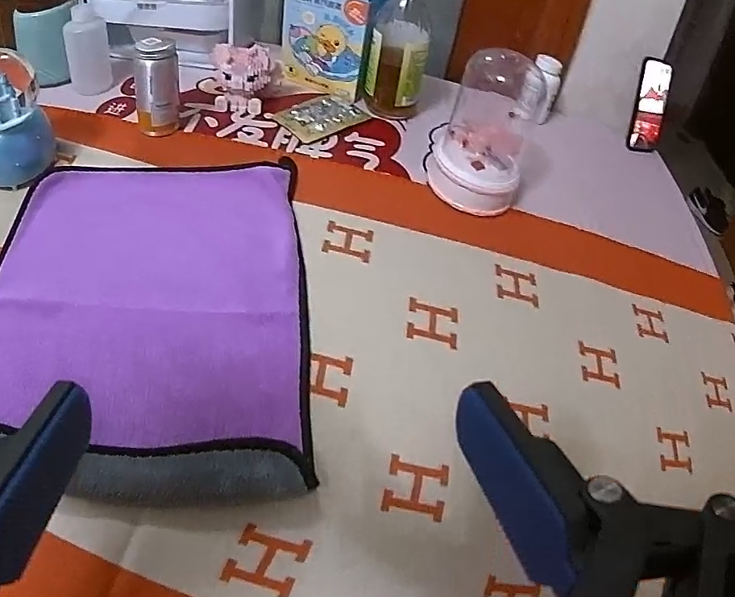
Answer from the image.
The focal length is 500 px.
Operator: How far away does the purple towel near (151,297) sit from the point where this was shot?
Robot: around 38.8 cm
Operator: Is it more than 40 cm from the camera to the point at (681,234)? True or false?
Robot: true
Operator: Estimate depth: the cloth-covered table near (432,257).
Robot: around 48.7 cm
